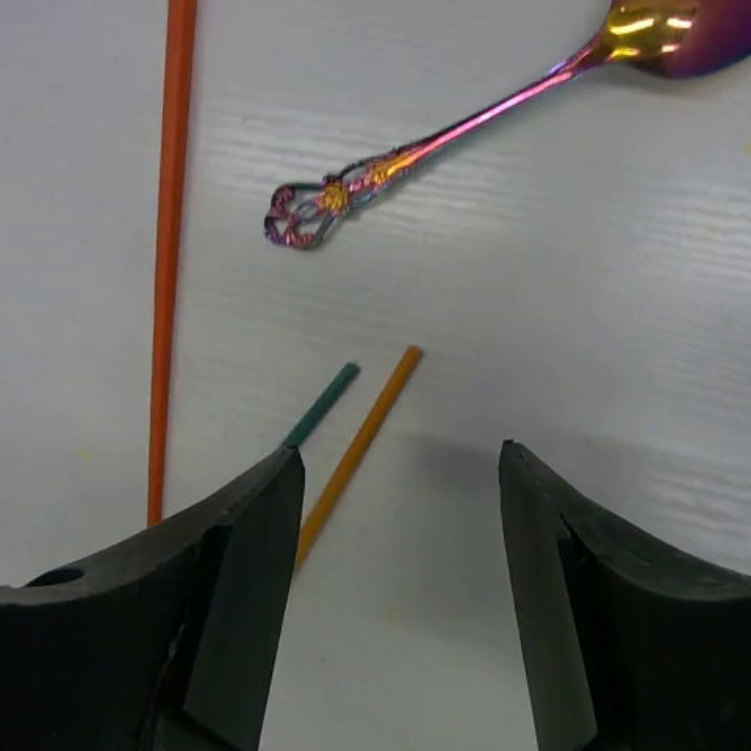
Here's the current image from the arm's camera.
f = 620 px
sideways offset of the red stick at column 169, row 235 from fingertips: 78 mm to the left
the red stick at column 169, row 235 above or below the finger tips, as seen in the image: above
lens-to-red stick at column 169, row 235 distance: 203 mm
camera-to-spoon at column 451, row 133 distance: 176 mm
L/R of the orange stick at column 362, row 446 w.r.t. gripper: left
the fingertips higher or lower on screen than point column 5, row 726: higher
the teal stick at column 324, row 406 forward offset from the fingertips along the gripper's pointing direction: 43 mm
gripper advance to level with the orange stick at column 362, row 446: 32 mm
